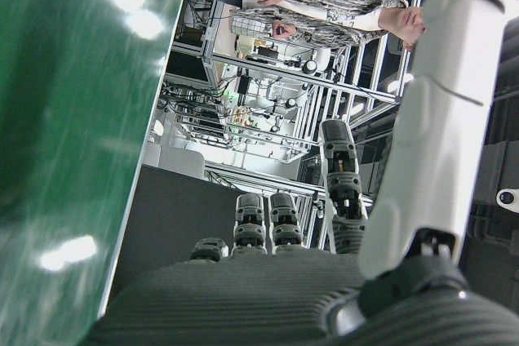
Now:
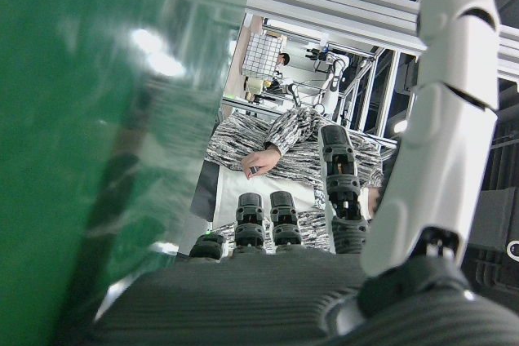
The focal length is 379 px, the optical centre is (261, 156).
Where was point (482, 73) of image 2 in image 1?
moved
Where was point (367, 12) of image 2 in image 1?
out of view
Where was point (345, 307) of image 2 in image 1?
moved
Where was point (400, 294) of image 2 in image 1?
on the gripper
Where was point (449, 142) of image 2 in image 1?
moved
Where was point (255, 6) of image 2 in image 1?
out of view
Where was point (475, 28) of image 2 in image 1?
moved
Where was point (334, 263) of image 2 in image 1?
on the gripper
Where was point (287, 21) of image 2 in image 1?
out of view
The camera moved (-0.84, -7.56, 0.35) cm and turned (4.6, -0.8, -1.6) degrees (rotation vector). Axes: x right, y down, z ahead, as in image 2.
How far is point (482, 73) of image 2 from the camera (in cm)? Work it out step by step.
Match in image 1: it moved, so can't triangulate
Estimated depth ≈ 7.4 cm
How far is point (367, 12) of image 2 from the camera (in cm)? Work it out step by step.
Match in image 1: out of view, so can't triangulate
Estimated depth ≈ 49.5 cm
